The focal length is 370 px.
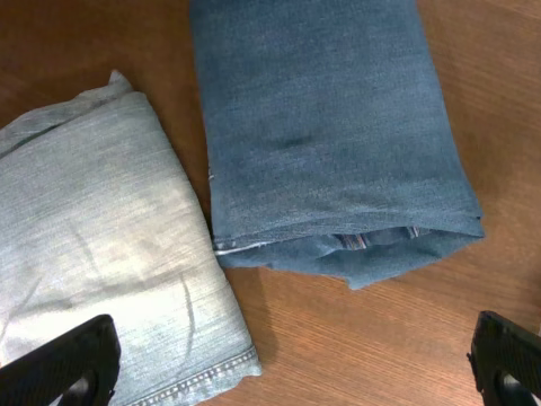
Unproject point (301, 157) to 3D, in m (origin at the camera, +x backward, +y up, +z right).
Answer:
(-0.257, 0.032, 0.022)

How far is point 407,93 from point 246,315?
0.710 ft

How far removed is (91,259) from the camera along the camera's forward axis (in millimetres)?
275

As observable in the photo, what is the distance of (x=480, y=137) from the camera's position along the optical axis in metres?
0.310

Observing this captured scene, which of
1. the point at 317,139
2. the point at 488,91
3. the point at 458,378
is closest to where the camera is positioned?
the point at 317,139

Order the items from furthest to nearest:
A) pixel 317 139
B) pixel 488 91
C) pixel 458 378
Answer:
pixel 488 91 > pixel 458 378 > pixel 317 139

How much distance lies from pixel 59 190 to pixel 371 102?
23.9 cm

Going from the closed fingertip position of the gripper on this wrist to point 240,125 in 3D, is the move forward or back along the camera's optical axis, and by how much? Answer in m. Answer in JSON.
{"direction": "forward", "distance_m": 0.172}

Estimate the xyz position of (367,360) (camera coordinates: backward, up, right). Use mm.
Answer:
(-289, -127, 79)

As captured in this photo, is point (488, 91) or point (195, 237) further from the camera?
point (488, 91)

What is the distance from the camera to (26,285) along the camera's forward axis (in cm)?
27.4

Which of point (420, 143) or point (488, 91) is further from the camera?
point (488, 91)

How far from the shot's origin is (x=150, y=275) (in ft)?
0.902

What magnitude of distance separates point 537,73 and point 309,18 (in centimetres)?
21.8

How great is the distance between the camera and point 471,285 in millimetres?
291

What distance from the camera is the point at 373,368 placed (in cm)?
28.8

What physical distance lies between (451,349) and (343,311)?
0.093 meters

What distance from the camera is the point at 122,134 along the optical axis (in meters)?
0.284

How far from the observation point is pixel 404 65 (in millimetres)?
273

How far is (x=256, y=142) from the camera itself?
263 mm

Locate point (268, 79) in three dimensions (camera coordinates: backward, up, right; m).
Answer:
(-0.272, 0.091, -0.001)

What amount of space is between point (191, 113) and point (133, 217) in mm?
108

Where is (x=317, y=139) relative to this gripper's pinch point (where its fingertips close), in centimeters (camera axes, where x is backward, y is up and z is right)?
(-16.5, 7.9, 2.7)

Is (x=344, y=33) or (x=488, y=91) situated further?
(x=488, y=91)

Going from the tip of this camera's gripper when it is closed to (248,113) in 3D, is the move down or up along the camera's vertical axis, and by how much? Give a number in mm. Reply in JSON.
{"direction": "up", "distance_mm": 99}

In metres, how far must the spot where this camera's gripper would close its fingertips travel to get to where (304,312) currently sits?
0.212

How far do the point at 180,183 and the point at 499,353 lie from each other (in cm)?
25.1
